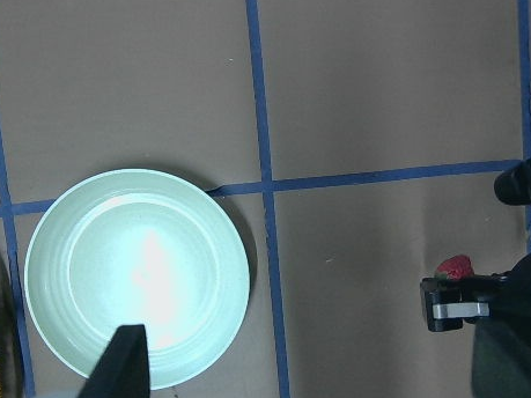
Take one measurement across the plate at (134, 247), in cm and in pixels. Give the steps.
Actual size: about 19.5 cm
Edge pixels: (27, 256), (248, 296)
Apparent size = sqrt((248 - 27)^2 + (296 - 256)^2) = 225 px
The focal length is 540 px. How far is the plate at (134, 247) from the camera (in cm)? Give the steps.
Depth = focal length * actual size / apparent size = 540 * 19.5 / 225 = 46.8 cm
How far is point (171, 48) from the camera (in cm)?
47.8
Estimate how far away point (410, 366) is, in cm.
50.9
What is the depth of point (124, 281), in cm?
49.3
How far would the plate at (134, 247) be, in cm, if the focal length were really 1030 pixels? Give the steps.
Depth = focal length * actual size / apparent size = 1030 * 19.5 / 225 = 89.3 cm
